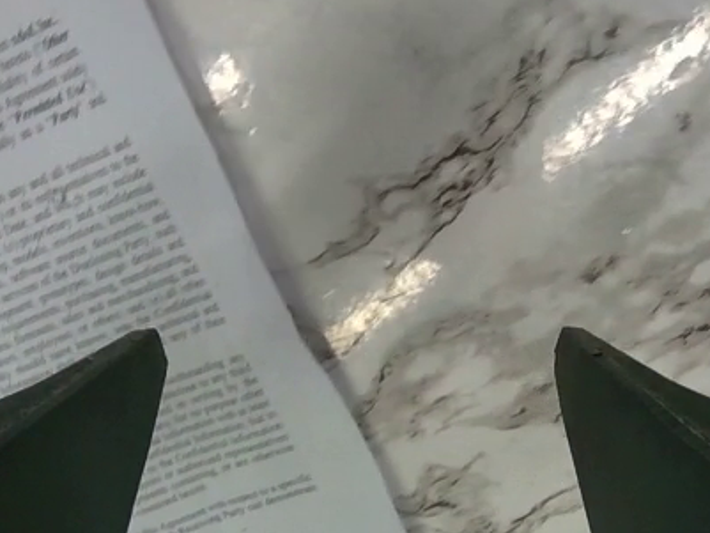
Operator: Where along the depth axis is the point at (675, 316), counting from the camera?
Robot: ~196 mm
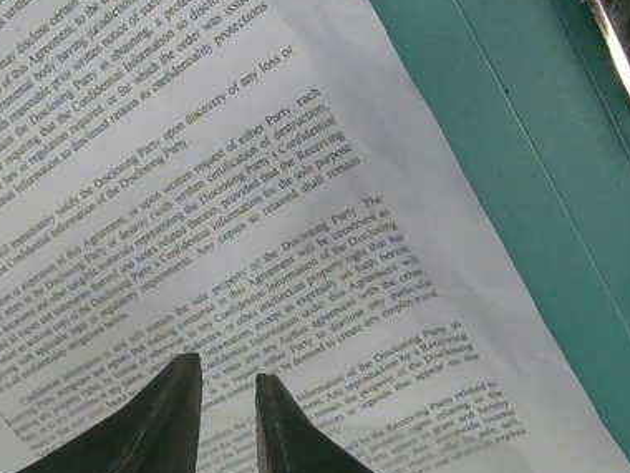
Operator: Where along the depth axis is the point at (320, 394), counting from the camera?
Robot: ~216 mm
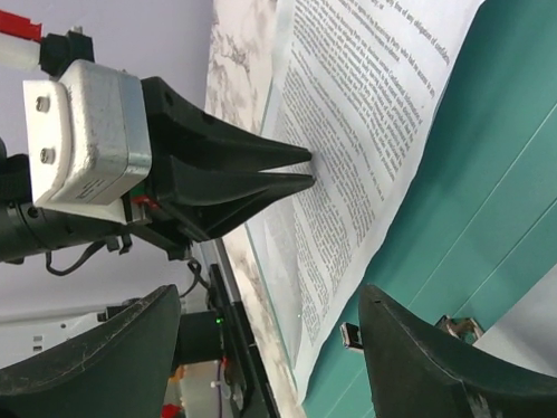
Operator: Where along the depth axis is the point at (86, 102), counting from the camera?
Robot: ~151 mm
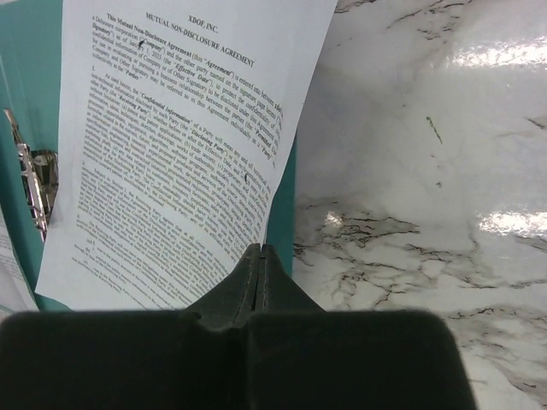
Operator: Where along the depth axis is the point at (348, 136), counting from the camera?
Robot: ~166 mm
